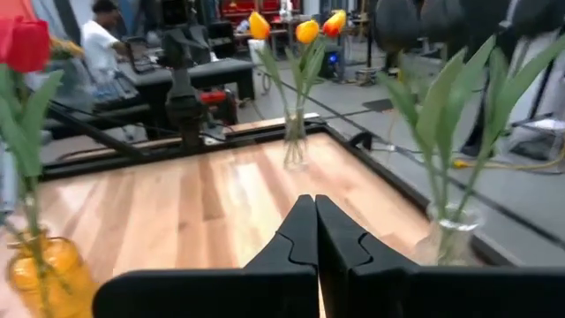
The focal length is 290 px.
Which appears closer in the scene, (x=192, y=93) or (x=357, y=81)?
(x=192, y=93)

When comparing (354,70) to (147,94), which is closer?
(147,94)

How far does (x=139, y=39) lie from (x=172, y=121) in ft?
0.884

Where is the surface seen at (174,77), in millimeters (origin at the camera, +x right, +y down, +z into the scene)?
(-269, -199, 683)

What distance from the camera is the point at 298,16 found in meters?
5.154

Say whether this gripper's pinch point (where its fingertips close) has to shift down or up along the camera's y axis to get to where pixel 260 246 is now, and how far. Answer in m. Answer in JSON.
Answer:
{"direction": "down", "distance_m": 0.113}

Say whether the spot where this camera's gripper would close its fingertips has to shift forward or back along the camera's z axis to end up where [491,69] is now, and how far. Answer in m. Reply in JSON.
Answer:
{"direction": "forward", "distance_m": 0.140}

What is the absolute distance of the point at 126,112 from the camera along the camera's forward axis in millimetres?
937

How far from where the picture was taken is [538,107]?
271.9 centimetres

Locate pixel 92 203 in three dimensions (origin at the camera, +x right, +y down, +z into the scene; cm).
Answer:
(-39.3, 8.8, 57.2)

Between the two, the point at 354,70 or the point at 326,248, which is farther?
the point at 354,70

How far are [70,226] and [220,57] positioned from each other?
1.345 feet

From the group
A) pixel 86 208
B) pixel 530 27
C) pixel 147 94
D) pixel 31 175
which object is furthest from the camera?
pixel 147 94

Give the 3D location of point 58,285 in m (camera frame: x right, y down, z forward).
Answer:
(-0.250, 0.138, 0.310)

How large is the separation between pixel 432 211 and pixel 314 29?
326mm

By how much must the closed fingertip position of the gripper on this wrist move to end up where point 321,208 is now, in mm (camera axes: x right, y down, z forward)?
(1, -3, -17)

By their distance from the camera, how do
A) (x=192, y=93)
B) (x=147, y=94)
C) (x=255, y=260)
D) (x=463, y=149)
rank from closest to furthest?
(x=255, y=260)
(x=192, y=93)
(x=147, y=94)
(x=463, y=149)

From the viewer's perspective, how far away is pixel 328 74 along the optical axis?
17.266 feet

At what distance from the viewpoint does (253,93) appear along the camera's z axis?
4085 mm

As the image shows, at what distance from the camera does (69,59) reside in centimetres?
101.0

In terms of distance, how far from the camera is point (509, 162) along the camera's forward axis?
2281mm

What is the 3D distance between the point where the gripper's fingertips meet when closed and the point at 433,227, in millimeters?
232

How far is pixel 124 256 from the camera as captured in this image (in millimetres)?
436

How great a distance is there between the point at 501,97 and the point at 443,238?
13.8cm

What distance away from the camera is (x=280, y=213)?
1.663 feet

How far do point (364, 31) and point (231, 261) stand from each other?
5.185m

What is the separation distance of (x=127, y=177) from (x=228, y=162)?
0.772ft
